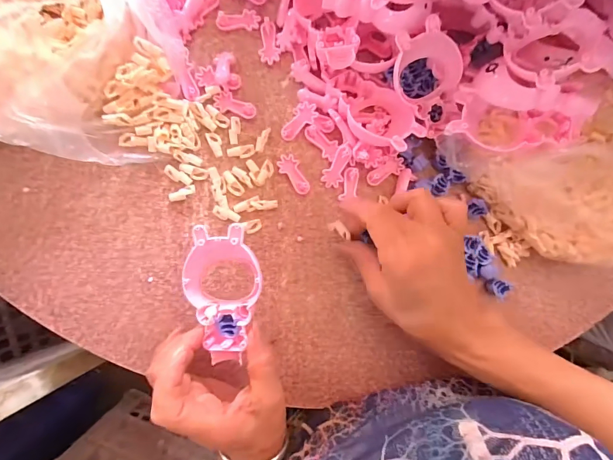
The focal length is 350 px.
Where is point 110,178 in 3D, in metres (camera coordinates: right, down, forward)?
(-0.173, -0.045, 0.309)

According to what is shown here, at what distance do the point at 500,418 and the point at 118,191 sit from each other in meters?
0.33

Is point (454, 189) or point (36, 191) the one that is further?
point (454, 189)

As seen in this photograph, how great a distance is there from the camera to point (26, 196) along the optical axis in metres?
0.30

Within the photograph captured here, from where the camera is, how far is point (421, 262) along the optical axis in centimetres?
24.8

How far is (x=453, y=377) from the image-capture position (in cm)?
32.2

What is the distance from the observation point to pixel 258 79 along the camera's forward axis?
333mm

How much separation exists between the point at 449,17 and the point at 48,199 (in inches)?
15.49

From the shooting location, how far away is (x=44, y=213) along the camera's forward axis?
0.988 ft

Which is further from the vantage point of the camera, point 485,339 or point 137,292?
point 137,292

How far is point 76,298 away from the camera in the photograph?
30.0cm

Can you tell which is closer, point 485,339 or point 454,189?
point 485,339

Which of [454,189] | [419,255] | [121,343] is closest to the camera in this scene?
[419,255]

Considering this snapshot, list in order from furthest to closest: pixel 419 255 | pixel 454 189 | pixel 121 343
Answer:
pixel 454 189
pixel 121 343
pixel 419 255

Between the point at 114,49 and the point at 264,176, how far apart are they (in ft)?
0.53

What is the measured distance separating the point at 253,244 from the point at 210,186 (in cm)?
6.5

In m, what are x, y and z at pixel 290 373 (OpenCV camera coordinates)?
(-0.015, 0.128, 0.316)

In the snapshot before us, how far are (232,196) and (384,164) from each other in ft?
0.48

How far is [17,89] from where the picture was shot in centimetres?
27.2

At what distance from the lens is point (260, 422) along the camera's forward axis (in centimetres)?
25.8

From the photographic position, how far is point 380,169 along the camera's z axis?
1.103ft

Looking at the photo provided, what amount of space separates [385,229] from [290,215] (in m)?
0.10

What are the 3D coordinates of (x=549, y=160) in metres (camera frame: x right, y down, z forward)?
(0.207, -0.059, 0.303)
